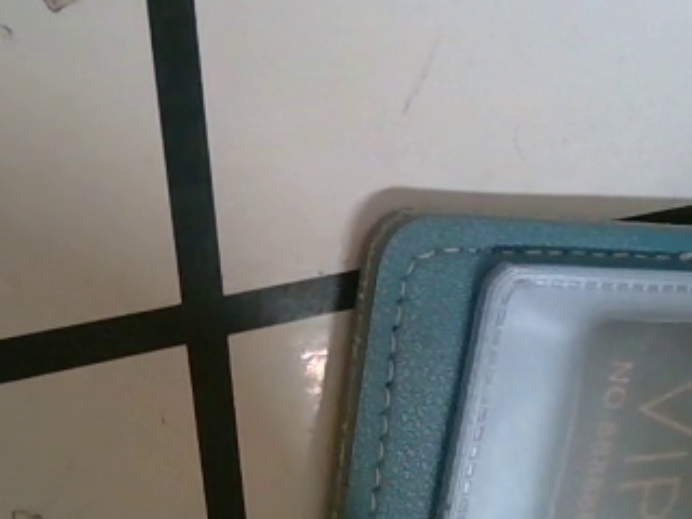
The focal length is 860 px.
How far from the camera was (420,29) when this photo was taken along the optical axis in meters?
0.081

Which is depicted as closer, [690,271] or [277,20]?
[277,20]

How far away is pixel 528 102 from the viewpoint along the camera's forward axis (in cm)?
8.9

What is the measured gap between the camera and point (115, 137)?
0.235 feet

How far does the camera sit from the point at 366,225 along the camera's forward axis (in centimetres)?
8.4

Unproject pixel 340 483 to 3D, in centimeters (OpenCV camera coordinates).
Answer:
(-0.1, 2.3, 8.8)

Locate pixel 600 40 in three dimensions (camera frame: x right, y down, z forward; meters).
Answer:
(0.027, -0.023, 0.091)

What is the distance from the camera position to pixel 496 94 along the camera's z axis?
0.087 metres

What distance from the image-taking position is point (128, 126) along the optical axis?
7.2 centimetres

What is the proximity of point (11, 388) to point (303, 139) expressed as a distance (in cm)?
3.4

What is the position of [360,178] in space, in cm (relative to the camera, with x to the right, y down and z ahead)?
(0.1, -0.8, 8.3)

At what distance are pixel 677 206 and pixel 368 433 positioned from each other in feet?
0.155

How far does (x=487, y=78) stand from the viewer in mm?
86

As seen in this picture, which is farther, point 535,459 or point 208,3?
point 535,459

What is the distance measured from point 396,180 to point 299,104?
1.3cm

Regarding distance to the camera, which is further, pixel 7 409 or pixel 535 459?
pixel 535 459

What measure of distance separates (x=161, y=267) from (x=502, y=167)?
3.7 centimetres

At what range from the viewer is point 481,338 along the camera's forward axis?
8.7cm

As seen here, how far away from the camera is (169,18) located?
0.233ft

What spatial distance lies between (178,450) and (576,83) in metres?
0.055

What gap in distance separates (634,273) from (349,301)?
33mm
